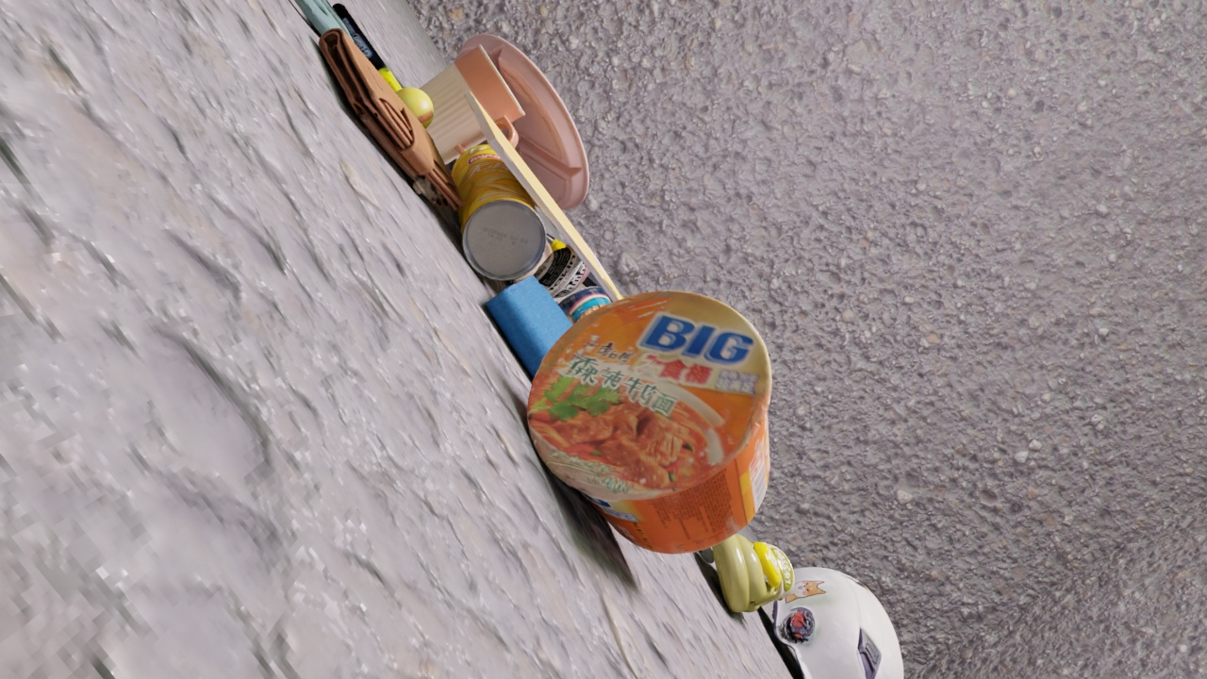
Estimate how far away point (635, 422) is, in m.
0.50
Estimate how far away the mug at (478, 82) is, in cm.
90.3
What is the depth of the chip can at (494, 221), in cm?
79.0
